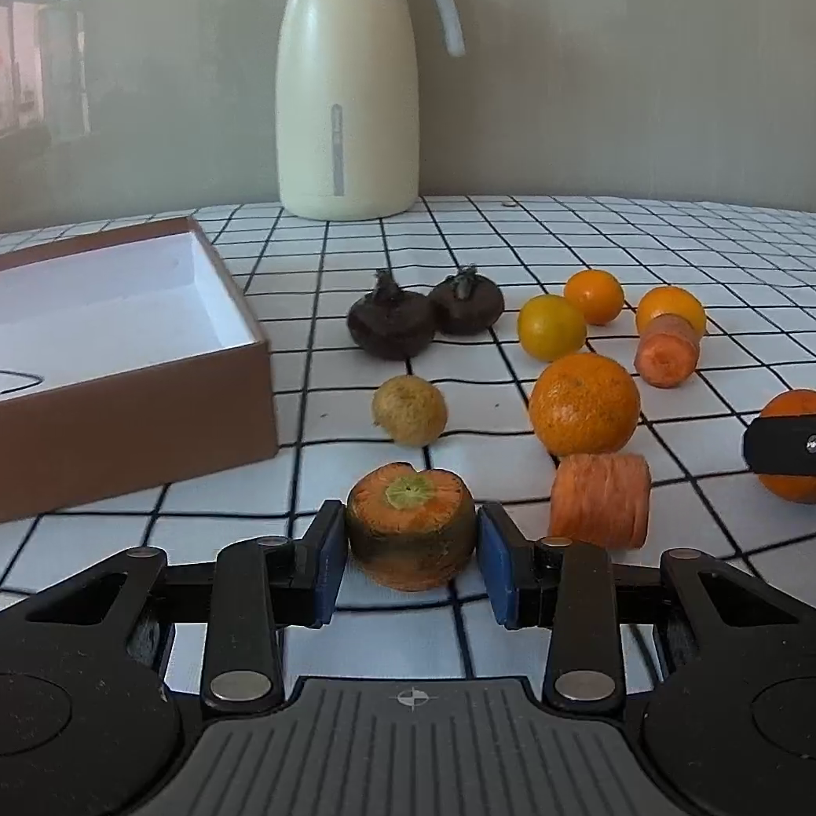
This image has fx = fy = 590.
Input: A shout from the camera bounces off each object. Which of the small yellowish-brown fruit near (x=407, y=404) or the cream thermos jug sends its echo back slower?
Output: the cream thermos jug
Input: If you moved straight from the lens to each object at the same pace, which trip, to the cream thermos jug or the small yellowish-brown fruit near (x=407, y=404), would be quicker?
Output: the small yellowish-brown fruit
